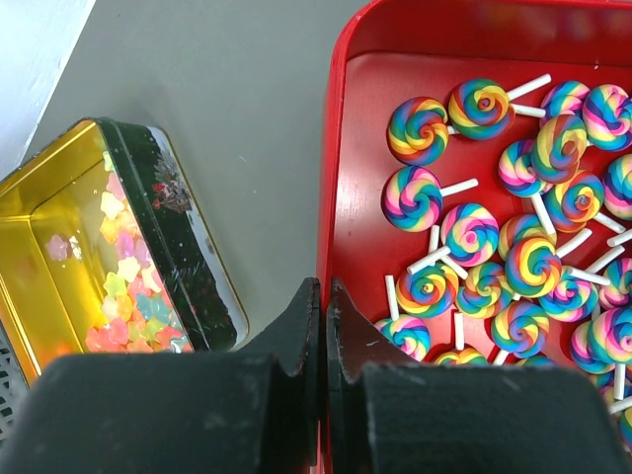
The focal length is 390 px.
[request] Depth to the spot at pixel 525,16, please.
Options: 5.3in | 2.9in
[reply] 5.3in
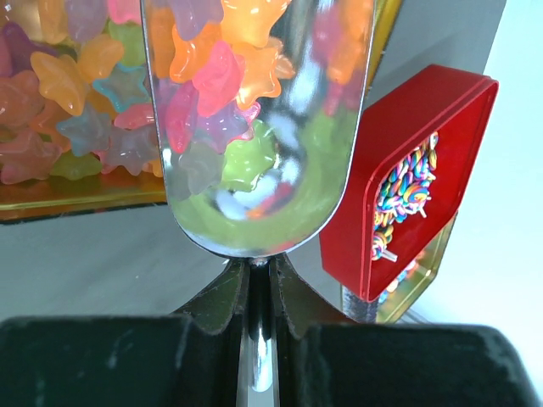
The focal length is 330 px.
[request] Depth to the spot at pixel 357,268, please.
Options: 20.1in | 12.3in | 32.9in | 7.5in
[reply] 12.3in
